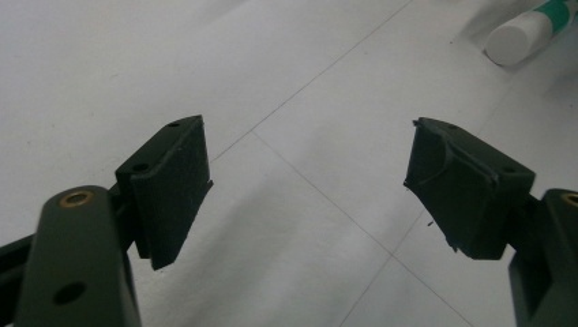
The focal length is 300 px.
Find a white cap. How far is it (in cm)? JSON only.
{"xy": [522, 36], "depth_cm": 17.7}
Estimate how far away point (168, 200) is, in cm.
8.1
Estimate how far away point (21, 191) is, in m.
0.130
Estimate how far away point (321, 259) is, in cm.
13.0
